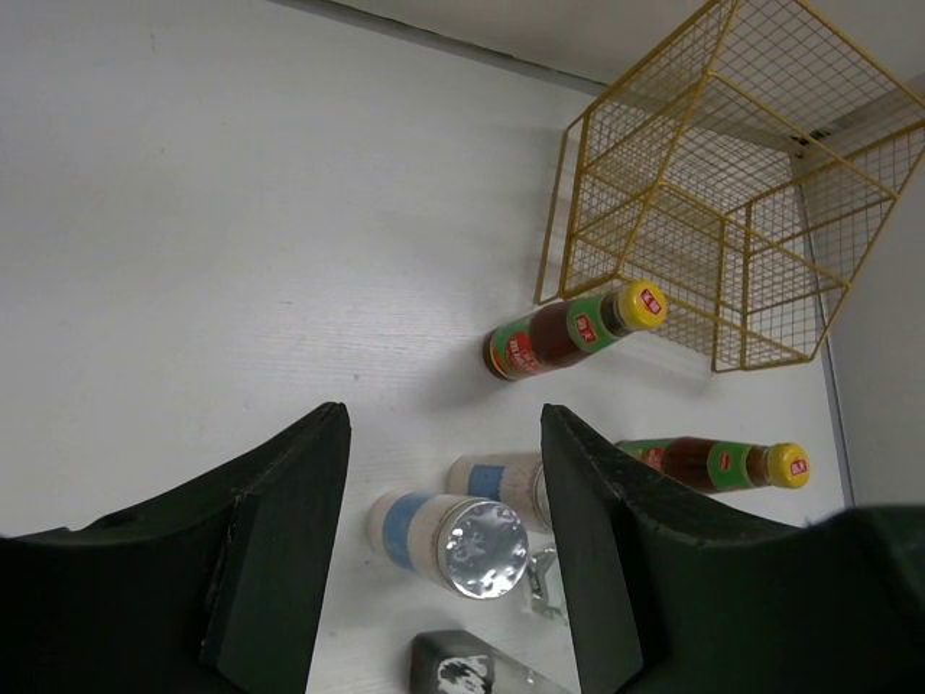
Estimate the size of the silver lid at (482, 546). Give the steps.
Physical size ≈ 5.5 cm
Edge pixels: (482, 500), (482, 597)
Size in the image = 597 - 500 = 97 px
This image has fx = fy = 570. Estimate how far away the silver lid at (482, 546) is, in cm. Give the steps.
Distance from the camera = focal length * physical size / size in the image = 570 * 5.5 / 97 = 32.3 cm
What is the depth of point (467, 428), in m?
0.507
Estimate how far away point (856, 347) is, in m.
0.790
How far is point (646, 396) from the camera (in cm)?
60.9
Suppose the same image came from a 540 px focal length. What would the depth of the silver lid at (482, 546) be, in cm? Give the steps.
Distance from the camera = focal length * physical size / size in the image = 540 * 5.5 / 97 = 30.6 cm
